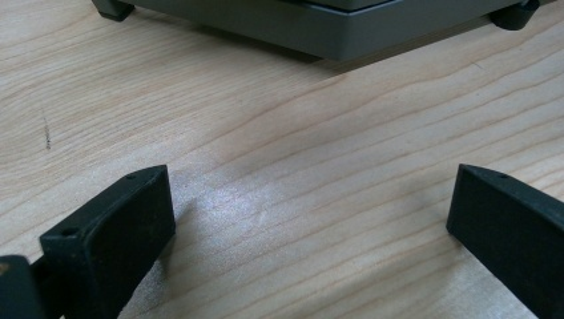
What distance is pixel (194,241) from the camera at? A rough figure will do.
Relative to the camera, pixel (194,241) sits at a depth of 5in.

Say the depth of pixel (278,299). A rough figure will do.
The depth of pixel (278,299) is 5in.

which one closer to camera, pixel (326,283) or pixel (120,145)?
Comparing pixel (326,283) and pixel (120,145), the smaller distance from the camera belongs to pixel (326,283).

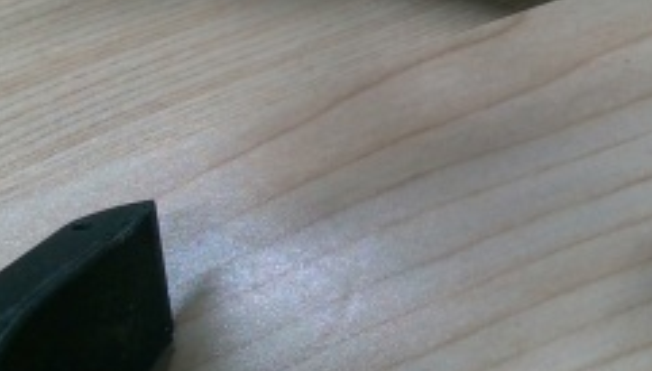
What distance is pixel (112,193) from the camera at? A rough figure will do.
Relative to the camera, pixel (112,193) sits at a depth of 6in.

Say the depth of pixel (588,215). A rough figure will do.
The depth of pixel (588,215) is 5in.

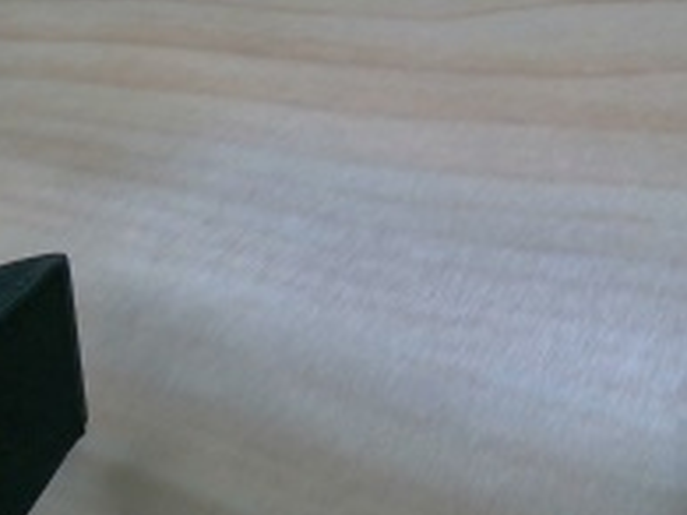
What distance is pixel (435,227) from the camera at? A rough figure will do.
Relative to the camera, pixel (435,227) sits at a depth of 6in.

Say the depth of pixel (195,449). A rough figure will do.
The depth of pixel (195,449) is 5in.

